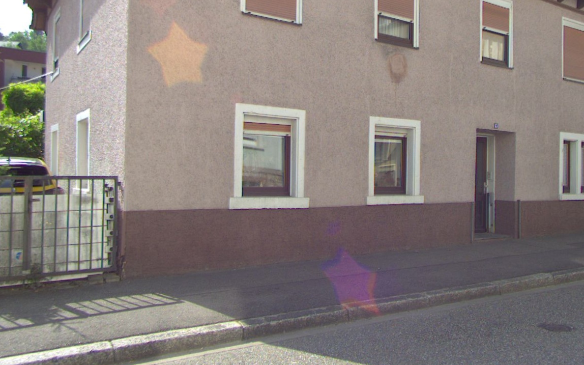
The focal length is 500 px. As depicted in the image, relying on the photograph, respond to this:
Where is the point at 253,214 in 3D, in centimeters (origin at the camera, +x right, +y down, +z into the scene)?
(-58, 45, 741)

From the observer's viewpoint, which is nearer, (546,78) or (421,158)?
(421,158)

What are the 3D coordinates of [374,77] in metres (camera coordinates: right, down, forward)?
(1.42, -1.74, 8.55)

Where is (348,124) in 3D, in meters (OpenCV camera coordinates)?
(0.93, -0.92, 8.30)

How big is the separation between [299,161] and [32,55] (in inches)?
1622

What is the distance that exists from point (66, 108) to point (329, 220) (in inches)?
219

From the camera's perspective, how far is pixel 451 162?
32.0 ft

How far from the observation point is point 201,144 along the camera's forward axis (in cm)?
692

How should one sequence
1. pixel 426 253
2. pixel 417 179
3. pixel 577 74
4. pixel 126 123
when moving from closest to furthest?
pixel 126 123, pixel 426 253, pixel 417 179, pixel 577 74

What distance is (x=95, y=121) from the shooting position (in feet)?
24.7

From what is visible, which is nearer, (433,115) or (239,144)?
(239,144)

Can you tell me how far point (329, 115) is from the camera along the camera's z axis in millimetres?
8117

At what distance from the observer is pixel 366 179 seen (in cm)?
857

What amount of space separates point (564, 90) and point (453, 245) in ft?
17.6

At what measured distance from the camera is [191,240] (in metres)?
6.89

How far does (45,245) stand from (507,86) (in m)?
9.22

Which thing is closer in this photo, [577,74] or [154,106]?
[154,106]

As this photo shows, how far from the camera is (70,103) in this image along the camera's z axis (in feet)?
30.3

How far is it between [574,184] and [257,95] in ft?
29.0

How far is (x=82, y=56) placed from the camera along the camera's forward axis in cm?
834

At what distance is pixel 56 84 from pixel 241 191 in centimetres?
603

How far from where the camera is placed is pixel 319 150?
8040mm

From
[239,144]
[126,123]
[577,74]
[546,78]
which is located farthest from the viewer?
[577,74]
